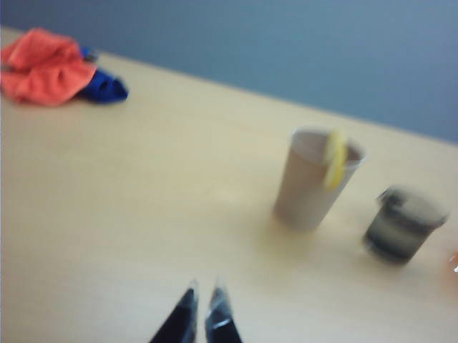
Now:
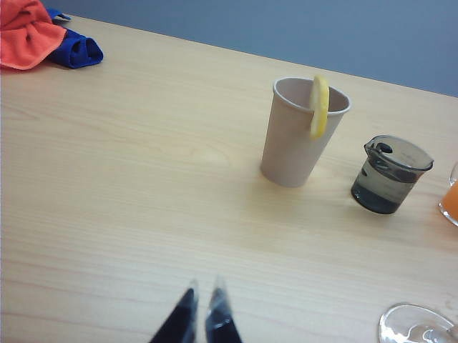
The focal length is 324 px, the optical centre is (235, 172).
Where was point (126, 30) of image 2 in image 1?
[149, 70]
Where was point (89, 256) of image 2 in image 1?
[104, 295]
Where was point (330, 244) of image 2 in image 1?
[341, 295]
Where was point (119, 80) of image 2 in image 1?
[141, 118]
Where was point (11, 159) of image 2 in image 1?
[36, 193]
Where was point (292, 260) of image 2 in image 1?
[303, 310]
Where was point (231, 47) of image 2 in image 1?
[247, 90]
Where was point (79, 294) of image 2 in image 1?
[93, 334]
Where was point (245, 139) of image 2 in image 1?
[258, 182]
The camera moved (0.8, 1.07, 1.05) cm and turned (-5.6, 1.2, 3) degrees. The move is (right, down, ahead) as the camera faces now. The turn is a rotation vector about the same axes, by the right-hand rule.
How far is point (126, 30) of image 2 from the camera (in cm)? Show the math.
In image 1: (149, 70)
Lens distortion: small
Without the rotation = (149, 70) rotated by (5.6, -1.2, -3) degrees = (132, 38)
Shift in y = 38 - 30 = 8 px, too small to triangulate
Depth ~ 62.8 cm
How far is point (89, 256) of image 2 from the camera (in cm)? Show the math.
In image 1: (104, 295)
Lens distortion: small
Without the rotation = (104, 295) rotated by (5.6, -1.2, -3) degrees = (106, 267)
Shift in x = 106 - 89 = 17 px
Pixels from centre = 106 - 235 = -129 px
Depth = (focal length * move right - pixels from centre * move ahead) / shift = (324 * 0.8 - (-129) * 1.05) / 17 = (259.2 - (-135.45)) / 17 = 394.65 / 17 = 23.2 cm
